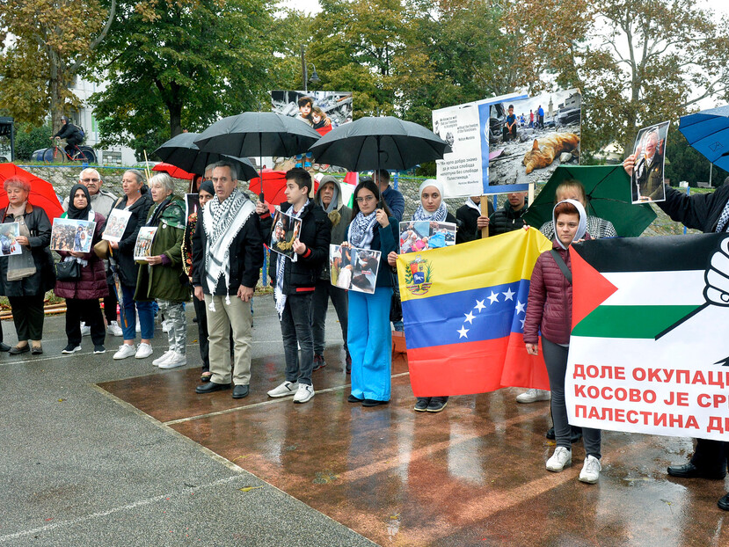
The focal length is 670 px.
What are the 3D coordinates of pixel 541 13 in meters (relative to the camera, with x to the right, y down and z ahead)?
(6.68, -9.81, 25.08)

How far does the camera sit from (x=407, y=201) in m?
24.7

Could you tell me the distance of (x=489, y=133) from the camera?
271 inches

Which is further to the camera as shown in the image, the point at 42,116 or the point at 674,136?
the point at 674,136

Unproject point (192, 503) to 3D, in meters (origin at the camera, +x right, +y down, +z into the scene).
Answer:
(-1.01, 1.35, 3.94)

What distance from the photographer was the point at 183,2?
937 inches

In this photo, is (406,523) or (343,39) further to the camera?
(343,39)

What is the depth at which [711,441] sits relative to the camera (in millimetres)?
4249

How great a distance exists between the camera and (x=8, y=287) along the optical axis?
797 cm

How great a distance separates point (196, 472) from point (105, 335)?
5.73 meters

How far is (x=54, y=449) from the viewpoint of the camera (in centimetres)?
490

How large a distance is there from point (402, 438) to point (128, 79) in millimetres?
26063

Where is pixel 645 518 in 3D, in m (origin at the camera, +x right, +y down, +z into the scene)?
(1.56, 1.36, 3.67)

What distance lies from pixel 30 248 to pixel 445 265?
5.32 m

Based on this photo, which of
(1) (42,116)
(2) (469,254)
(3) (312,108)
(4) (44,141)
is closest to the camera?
(2) (469,254)

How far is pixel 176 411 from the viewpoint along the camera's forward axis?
19.2 ft

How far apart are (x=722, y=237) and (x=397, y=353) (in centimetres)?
473

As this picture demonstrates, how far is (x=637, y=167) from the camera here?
13.9 feet

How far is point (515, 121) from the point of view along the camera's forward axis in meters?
6.82

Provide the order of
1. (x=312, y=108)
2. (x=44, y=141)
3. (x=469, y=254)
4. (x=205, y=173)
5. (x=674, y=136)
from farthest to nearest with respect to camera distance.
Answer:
(x=44, y=141), (x=674, y=136), (x=312, y=108), (x=205, y=173), (x=469, y=254)

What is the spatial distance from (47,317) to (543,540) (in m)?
10.7

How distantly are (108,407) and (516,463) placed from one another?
11.8ft

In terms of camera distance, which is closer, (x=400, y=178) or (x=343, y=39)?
(x=400, y=178)
